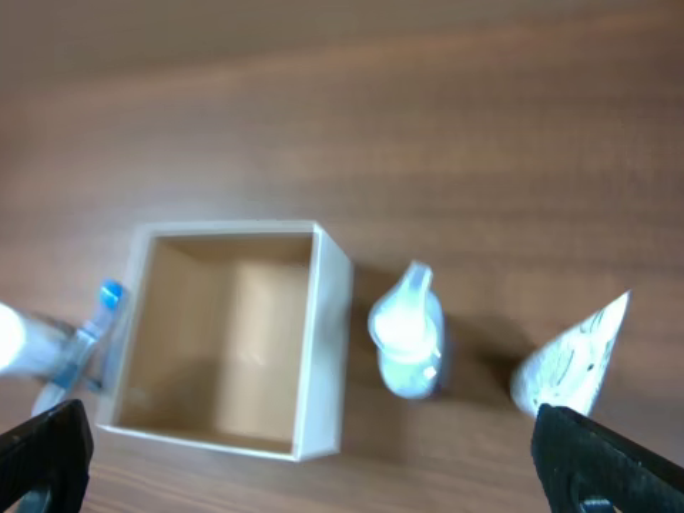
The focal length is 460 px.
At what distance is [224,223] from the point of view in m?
0.547

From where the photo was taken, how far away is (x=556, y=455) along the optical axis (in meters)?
0.091

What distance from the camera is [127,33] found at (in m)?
0.585

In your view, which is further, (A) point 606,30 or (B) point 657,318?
(A) point 606,30

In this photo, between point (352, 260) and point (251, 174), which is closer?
point (352, 260)

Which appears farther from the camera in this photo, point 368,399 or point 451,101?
point 451,101

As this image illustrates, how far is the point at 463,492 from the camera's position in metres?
0.392

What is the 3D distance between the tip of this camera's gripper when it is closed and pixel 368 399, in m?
0.359

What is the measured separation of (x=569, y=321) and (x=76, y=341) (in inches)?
21.62

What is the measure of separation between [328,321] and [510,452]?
188mm

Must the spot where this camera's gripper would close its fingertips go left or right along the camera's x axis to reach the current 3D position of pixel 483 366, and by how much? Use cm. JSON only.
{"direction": "right", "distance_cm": 13.0}

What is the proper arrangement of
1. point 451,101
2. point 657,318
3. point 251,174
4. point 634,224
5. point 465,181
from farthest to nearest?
point 251,174 > point 451,101 > point 465,181 > point 634,224 > point 657,318

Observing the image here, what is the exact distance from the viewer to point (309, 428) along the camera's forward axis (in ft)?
1.167

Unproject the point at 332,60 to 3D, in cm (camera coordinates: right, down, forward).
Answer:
(-1.2, -24.7, 57.9)

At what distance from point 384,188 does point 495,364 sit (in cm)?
21.0

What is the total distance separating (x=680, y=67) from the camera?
0.453 m

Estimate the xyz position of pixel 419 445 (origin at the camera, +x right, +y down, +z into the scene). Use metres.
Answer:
(0.069, 0.168, 0.413)

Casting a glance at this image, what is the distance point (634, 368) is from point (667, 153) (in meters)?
0.201

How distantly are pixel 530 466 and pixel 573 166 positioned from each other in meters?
0.277

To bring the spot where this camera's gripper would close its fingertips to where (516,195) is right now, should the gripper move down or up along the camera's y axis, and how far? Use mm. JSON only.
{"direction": "up", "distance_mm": 94}

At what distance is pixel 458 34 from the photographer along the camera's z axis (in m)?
0.536

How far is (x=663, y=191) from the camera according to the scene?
0.422m

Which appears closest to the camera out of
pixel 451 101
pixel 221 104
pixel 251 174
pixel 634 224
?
pixel 634 224

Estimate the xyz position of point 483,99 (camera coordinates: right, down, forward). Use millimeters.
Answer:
(152, -170, 502)

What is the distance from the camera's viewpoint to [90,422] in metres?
0.515

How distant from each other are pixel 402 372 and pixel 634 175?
0.298m

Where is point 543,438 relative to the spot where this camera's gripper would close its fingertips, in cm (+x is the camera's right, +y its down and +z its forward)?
(4.5, 0.3, 0.1)
